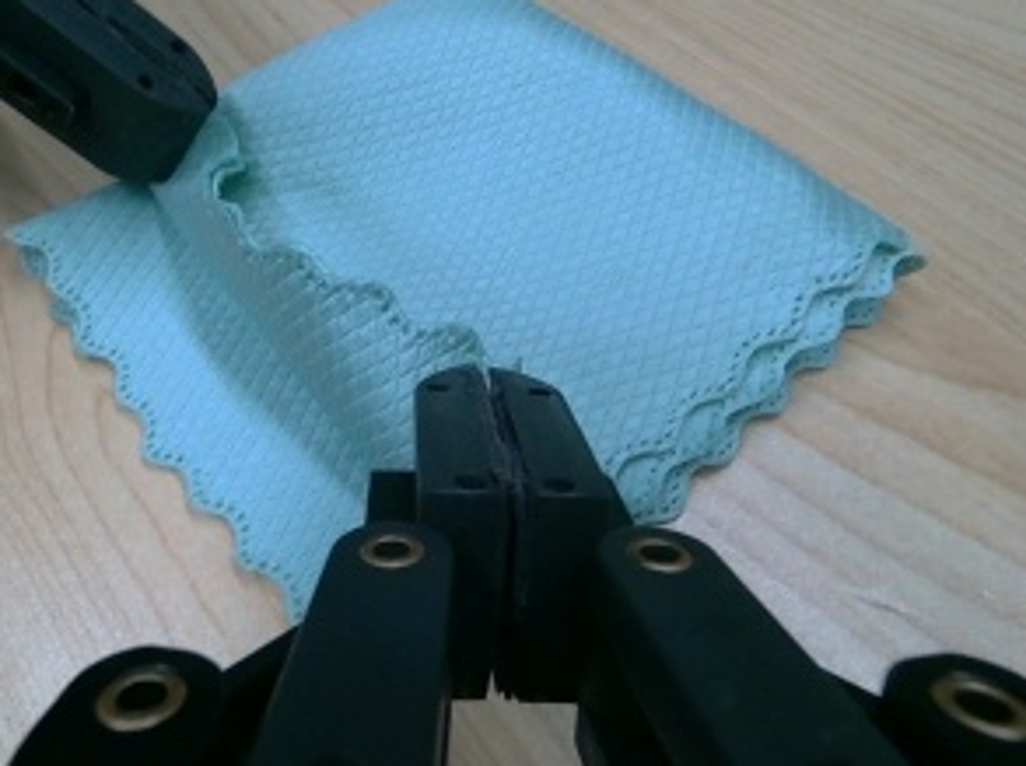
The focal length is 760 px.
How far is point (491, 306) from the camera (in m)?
0.127
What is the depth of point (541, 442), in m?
0.081
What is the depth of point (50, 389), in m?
0.142
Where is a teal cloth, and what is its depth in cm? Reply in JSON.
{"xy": [453, 197], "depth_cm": 14.5}
